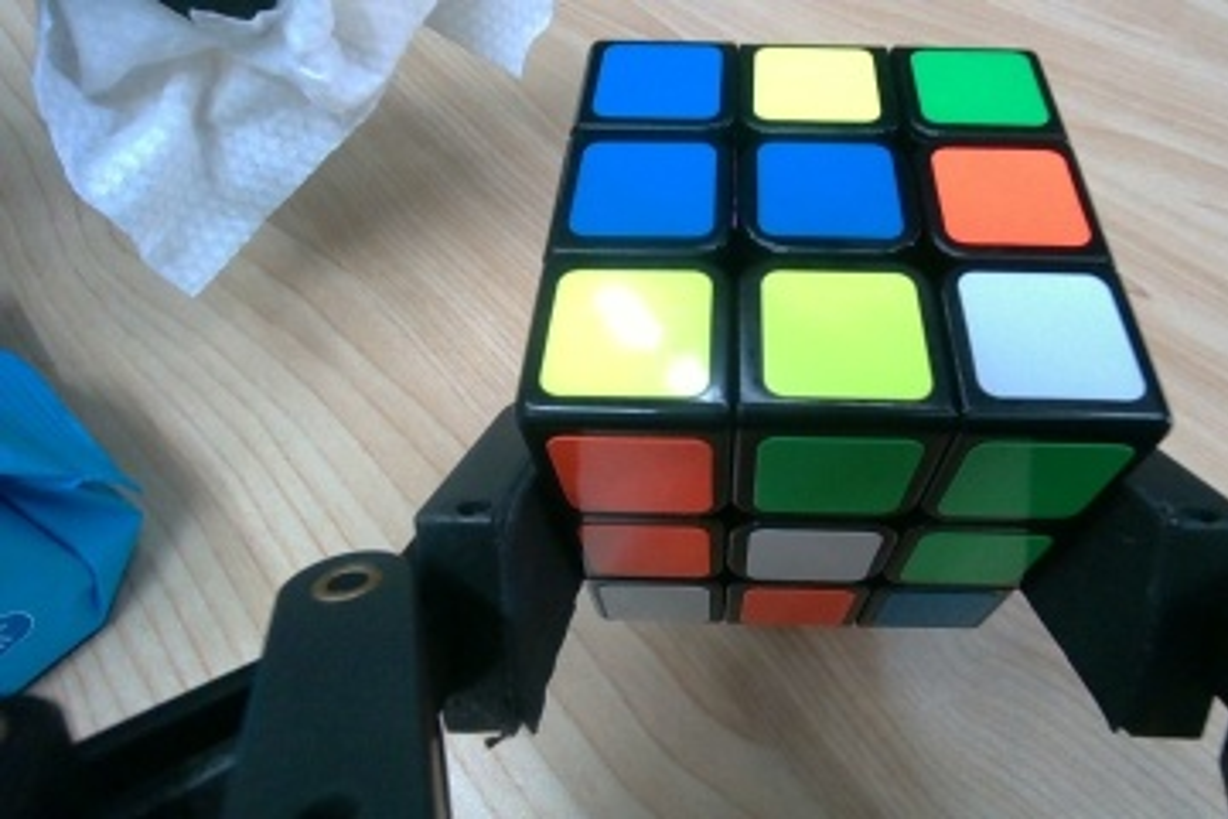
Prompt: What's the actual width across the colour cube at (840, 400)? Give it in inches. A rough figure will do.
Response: Best guess: 2 in.

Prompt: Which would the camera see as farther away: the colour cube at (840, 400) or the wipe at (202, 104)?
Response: The wipe sits farther back.

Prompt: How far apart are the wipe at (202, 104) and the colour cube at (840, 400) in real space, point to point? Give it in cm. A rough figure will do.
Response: Estimated: 17 cm.

